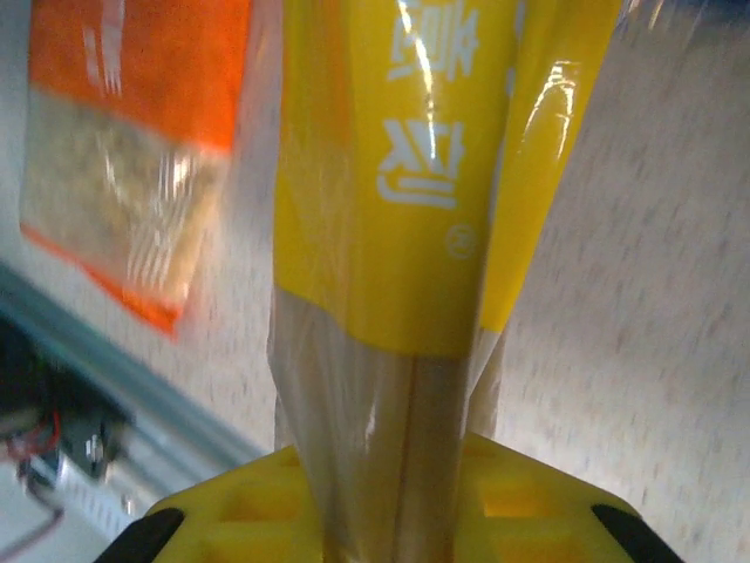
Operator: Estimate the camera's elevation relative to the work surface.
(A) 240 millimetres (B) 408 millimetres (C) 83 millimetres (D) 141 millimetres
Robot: (A)
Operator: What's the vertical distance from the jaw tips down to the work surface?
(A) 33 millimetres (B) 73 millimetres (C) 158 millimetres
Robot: (C)
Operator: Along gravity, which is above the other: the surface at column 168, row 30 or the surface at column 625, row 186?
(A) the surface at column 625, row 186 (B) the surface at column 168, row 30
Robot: (B)
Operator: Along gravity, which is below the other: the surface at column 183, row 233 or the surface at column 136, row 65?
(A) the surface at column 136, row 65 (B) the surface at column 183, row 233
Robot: (B)
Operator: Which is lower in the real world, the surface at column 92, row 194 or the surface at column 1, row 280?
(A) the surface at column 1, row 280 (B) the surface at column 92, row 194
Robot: (A)
